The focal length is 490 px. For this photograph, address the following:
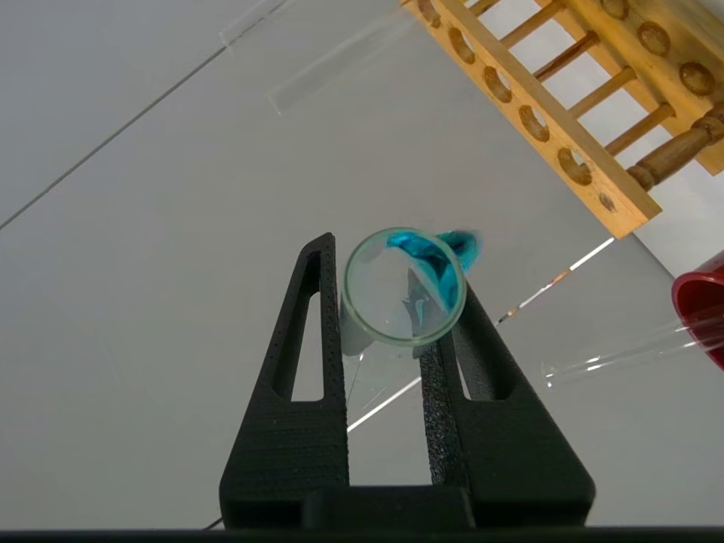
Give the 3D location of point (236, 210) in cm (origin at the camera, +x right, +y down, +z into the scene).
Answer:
(-12.9, -6.3, 49.3)

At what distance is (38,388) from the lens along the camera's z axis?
0.499 m

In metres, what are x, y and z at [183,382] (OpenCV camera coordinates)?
(-0.180, 0.112, 0.480)

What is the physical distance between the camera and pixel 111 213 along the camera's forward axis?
514 millimetres

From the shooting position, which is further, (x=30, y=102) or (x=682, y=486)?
(x=30, y=102)

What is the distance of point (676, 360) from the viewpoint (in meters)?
0.413

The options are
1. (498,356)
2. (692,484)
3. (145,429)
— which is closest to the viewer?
(498,356)

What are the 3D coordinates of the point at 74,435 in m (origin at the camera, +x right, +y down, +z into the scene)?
(-0.300, 0.171, 0.489)

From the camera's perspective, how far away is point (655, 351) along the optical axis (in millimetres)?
416

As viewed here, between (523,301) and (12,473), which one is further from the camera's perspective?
(12,473)

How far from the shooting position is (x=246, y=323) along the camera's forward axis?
18.75 inches

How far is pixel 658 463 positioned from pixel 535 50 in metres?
0.341

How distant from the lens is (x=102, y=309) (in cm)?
50.1

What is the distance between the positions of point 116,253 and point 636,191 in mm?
480

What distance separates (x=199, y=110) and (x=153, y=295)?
0.204m

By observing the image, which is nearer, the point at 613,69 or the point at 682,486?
the point at 613,69

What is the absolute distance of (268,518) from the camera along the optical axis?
0.067 meters

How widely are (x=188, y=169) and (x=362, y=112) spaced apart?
192 millimetres

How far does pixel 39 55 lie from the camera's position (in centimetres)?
54.6

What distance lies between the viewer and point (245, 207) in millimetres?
491

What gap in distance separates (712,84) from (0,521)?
27.61 inches

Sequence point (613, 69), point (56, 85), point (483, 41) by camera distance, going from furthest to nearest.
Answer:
point (56, 85) → point (613, 69) → point (483, 41)

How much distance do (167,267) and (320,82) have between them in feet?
0.816
